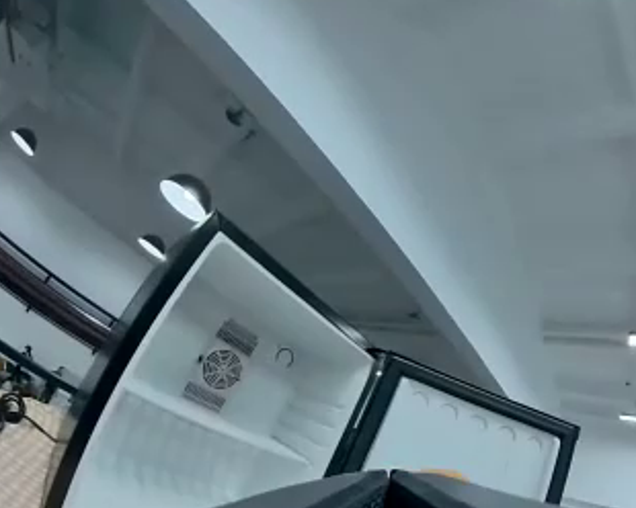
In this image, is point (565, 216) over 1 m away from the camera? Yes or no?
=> Yes
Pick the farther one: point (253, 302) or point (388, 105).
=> Point (388, 105) is further.
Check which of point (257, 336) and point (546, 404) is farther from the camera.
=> point (546, 404)
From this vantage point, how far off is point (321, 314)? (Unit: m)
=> It's 0.52 m away.
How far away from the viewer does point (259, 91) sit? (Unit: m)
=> Approximately 1.44 m.
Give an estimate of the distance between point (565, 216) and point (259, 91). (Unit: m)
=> Estimated: 2.69 m.
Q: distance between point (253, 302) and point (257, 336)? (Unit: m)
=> Approximately 0.12 m.
